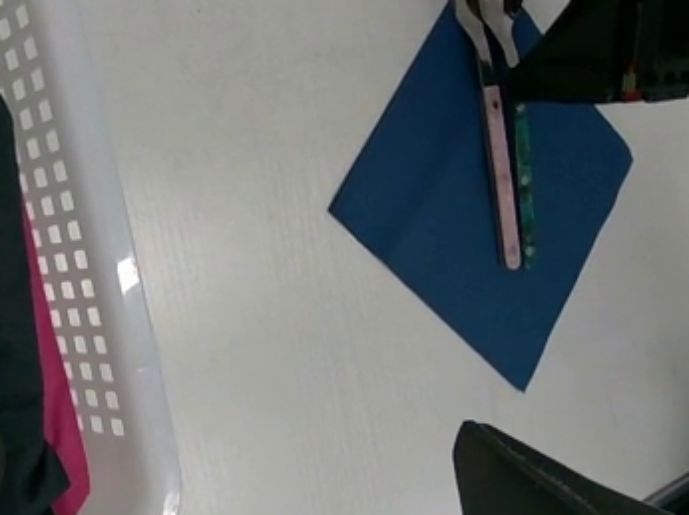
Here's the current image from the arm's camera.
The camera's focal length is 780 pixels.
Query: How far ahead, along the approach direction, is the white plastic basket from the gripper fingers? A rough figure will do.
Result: 4 inches
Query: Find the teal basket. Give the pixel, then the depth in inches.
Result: I don't see any teal basket in this image.
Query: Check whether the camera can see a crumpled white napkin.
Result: no
